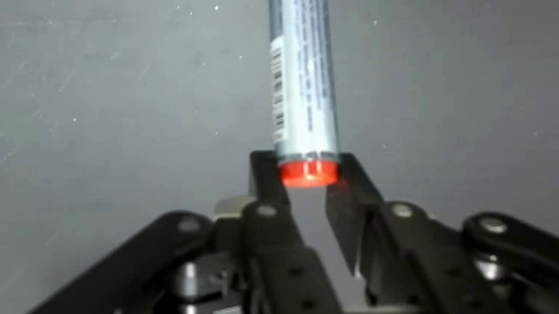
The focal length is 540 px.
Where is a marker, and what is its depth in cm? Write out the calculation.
Location: (302, 62)
Edges: (270, 24), (327, 19)
Size in the image = √((327 − 270)² + (24 − 19)²) = 57 px
Physical size ≈ 1.8 cm
Distance = focal length × physical size ÷ size in the image = 540 × 1.8 ÷ 57 = 17.1 cm
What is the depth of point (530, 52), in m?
0.342
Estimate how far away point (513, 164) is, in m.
0.400
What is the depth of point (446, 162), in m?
0.395
